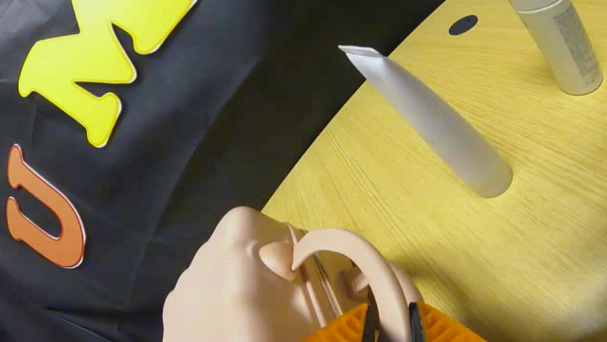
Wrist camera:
What is the direct line distance between the small pink suitcase at pixel 231,317 and the white tube at pixel 435,118?
Options: 8.6 centimetres | 17.0 centimetres
-> 17.0 centimetres
What is the direct line distance between point 427,63 and the white pump bottle at pixel 553,20?
Options: 40.2 centimetres | 27.2 centimetres | 59.4 centimetres | 87.6 centimetres
-> 27.2 centimetres
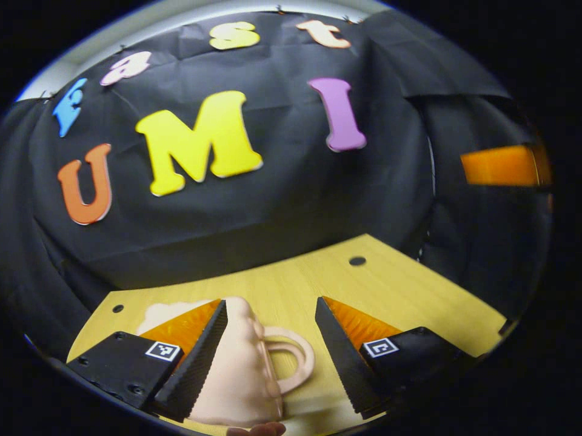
What is the direct line distance between point 177,116 and the bench at pixel 408,290?
Options: 78.4 centimetres | 39.3 centimetres
-> 78.4 centimetres
What is the direct line distance between point 335,150 and point 186,91?
Options: 103.6 centimetres | 23.3 centimetres | 49.1 centimetres | 218.5 centimetres
-> 49.1 centimetres
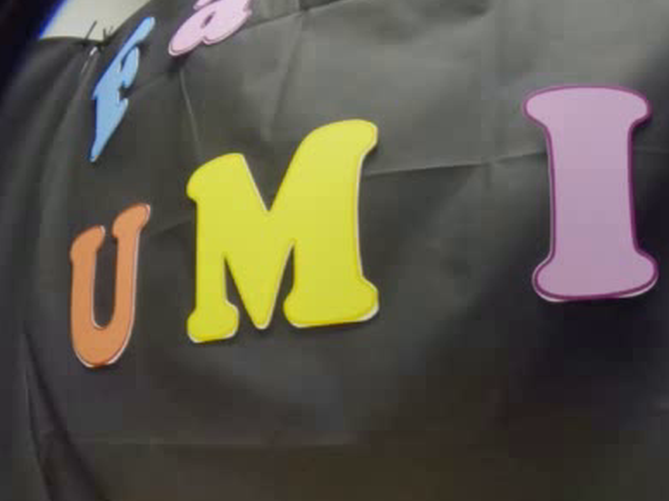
What is the direct line distance between point 459,71 and point 356,117?
Options: 33.4 centimetres | 15.0 centimetres | 22.4 centimetres
-> 15.0 centimetres
What is the direct line distance between point 531,212 and point 535,338?
Options: 18.3 centimetres | 34.4 centimetres
-> 18.3 centimetres
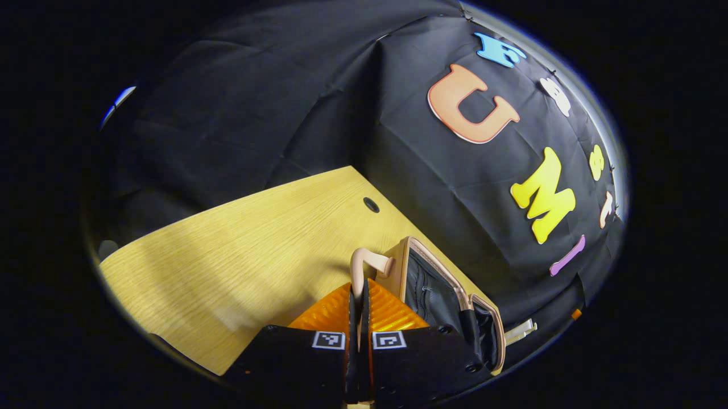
What is the direct line distance between point 321,141 and the wooden table at pixel 239,238?
Options: 16.1 centimetres | 46.3 centimetres | 78.6 centimetres | 27.3 centimetres
-> 46.3 centimetres
What is the direct line distance between point 247,136 and point 374,90?
Options: 4.6 centimetres | 39.2 centimetres | 19.1 centimetres | 9.3 centimetres
-> 39.2 centimetres
